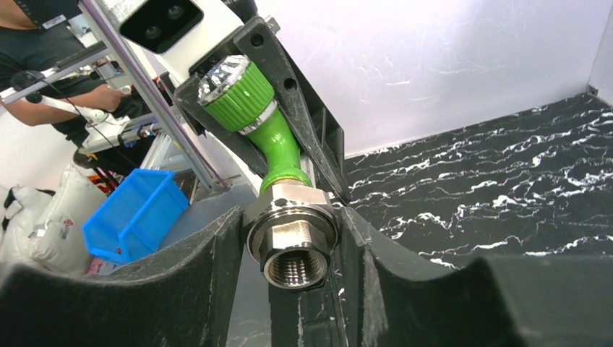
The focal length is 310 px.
**What distance is the metal fitting seen at [288, 217] from the robot's fingertips?**
0.029 m

